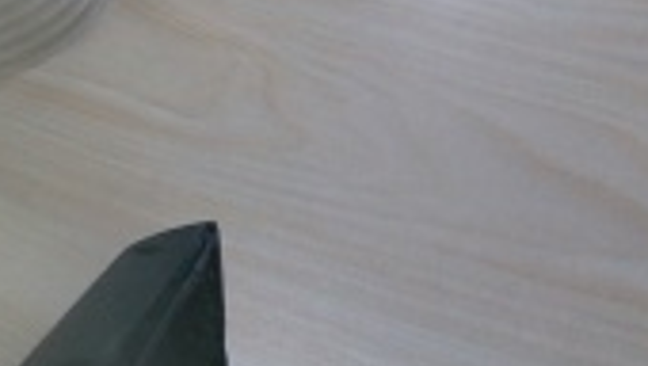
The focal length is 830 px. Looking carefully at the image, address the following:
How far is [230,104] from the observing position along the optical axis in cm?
22.5

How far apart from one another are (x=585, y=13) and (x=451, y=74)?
41 millimetres

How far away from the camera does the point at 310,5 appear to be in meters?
0.247

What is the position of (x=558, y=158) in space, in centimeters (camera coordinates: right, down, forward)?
(5.4, -0.6, 18.8)

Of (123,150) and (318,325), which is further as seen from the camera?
(123,150)

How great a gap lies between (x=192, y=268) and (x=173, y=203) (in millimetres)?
115

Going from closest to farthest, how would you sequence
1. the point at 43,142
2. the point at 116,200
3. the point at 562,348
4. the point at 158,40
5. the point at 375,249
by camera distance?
1. the point at 562,348
2. the point at 375,249
3. the point at 116,200
4. the point at 43,142
5. the point at 158,40

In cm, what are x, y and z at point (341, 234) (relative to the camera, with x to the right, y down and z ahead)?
(0.4, 1.2, 18.7)

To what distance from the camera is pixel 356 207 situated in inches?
7.51

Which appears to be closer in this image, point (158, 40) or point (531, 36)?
point (531, 36)

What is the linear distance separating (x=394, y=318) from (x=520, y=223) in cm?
3.5

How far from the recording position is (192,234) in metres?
0.098

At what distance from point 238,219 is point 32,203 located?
0.056 m

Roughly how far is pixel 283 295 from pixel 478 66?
0.265 ft

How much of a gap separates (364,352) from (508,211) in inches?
1.80

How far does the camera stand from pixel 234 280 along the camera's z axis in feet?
0.605

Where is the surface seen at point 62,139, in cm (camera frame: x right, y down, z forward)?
(-6.9, -1.1, 23.0)

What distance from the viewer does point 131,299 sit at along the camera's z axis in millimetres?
83

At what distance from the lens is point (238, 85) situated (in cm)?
22.9

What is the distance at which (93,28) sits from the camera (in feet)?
0.856

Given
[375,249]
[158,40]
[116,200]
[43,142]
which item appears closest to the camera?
[375,249]

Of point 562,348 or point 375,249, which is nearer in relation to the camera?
point 562,348

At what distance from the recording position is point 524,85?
0.675 ft
